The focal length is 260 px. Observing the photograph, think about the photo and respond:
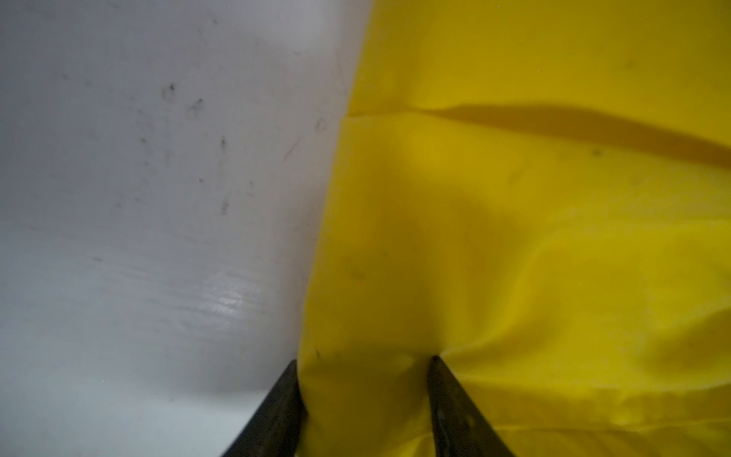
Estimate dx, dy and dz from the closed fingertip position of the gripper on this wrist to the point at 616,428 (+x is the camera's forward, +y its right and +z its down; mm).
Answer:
(6, 99, 24)

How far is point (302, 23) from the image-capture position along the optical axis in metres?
0.073

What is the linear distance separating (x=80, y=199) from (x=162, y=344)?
0.160ft

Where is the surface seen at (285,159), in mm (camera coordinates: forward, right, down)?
(81, -25, -19)

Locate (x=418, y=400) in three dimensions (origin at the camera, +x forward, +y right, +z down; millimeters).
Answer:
(90, 19, 58)

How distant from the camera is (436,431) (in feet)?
0.270

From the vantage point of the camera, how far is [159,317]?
3.36 inches

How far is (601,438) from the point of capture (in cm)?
10.1

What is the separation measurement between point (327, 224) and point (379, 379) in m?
0.051

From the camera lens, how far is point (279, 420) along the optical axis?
69mm

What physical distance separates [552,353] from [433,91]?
9.3 cm

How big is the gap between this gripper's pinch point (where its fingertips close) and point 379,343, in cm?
1.8

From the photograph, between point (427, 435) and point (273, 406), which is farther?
point (427, 435)

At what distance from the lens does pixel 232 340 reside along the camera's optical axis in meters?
0.090

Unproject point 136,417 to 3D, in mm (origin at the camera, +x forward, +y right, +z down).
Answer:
(91, -80, 65)

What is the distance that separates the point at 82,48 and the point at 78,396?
102mm

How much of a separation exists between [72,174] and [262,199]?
0.052 meters

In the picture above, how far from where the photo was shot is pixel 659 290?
3.29 inches

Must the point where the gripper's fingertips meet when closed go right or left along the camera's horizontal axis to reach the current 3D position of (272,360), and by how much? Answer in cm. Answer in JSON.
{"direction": "left", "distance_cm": 3.3}

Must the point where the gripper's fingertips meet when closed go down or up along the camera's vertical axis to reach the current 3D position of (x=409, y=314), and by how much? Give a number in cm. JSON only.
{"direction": "up", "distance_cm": 2.3}

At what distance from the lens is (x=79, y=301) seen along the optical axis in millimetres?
81

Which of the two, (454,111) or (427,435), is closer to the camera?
(454,111)

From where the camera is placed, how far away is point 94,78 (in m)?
0.070

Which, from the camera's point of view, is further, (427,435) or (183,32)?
(427,435)
